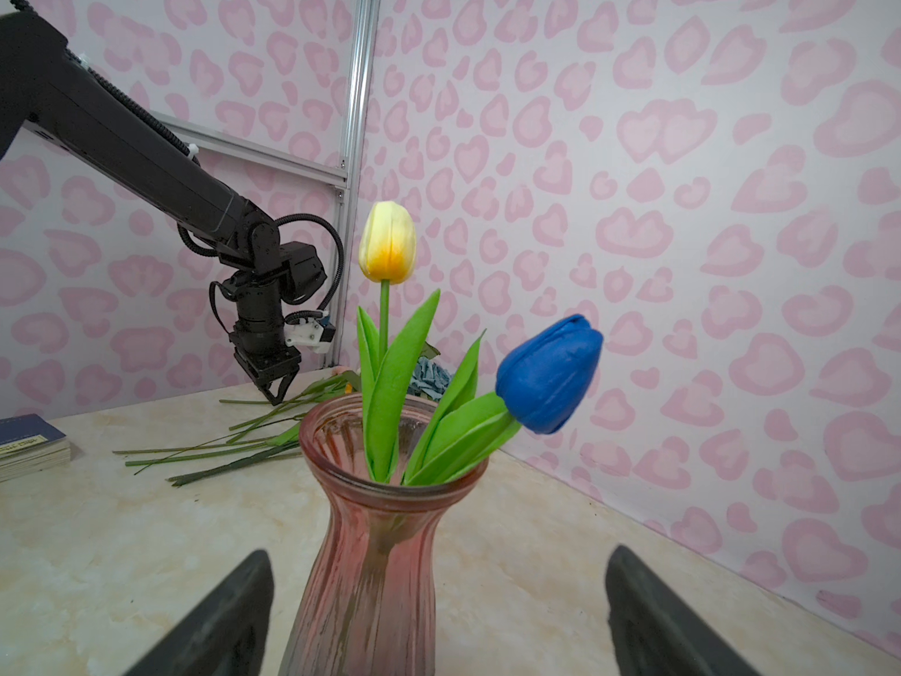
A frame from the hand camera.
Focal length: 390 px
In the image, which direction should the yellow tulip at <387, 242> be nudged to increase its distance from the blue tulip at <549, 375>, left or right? left
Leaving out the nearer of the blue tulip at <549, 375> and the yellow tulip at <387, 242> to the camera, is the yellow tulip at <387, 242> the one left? yes
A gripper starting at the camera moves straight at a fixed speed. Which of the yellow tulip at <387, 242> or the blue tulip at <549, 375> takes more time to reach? the yellow tulip
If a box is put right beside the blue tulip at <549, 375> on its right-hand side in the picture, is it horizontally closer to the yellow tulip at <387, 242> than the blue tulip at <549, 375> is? no
